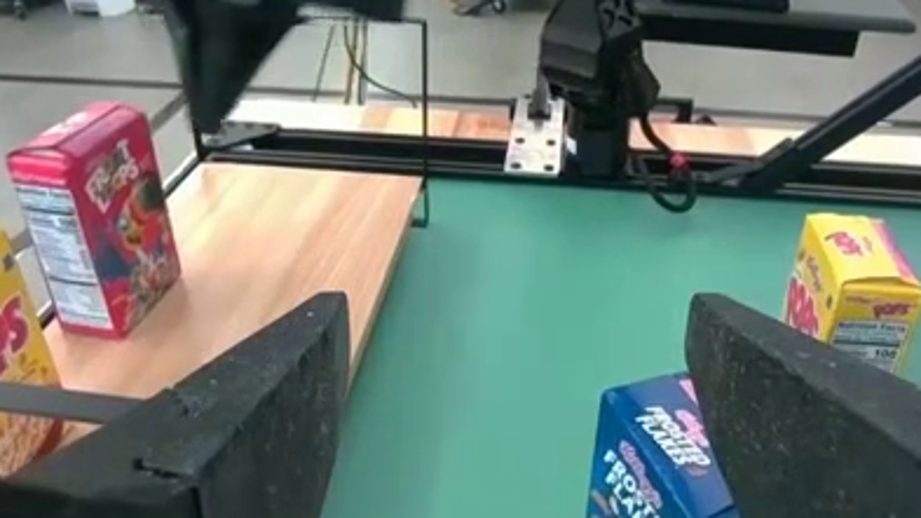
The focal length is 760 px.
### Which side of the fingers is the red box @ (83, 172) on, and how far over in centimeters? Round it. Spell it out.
Left: twenty-one centimetres.

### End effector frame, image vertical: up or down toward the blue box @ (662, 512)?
Down.

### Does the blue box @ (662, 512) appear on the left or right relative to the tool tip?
Right.

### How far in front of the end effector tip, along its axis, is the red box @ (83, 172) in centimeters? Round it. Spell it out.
Twenty-nine centimetres.

